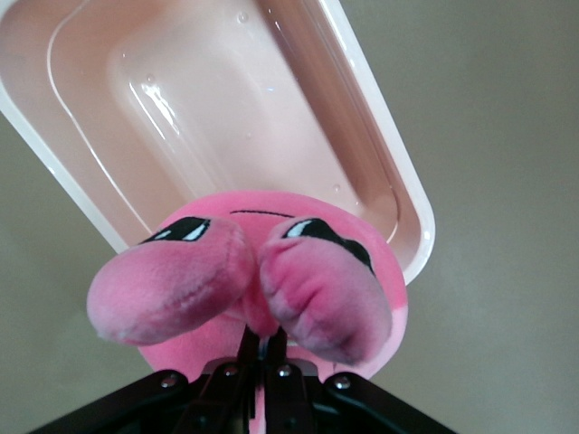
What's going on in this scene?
A black gripper reaches in from the bottom of the view and appears to be pinching a round pink plush toy with black-and-white eyes. Behind the toy is a shallow, glossy pale pink tray with nothing visible inside it. Both are over a plain grey-green surface.
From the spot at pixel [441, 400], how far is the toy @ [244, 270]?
Somewhere around 21.7 in.
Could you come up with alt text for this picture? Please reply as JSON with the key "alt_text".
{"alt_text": "A black gripper at a pink plush toy, beside a pale pink plastic tray on a plain grey-green surface"}
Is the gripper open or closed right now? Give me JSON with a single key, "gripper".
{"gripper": "closed"}
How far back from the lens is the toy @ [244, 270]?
Somewhere near 5.5 in.
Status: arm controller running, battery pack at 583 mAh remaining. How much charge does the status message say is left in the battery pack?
583 mAh
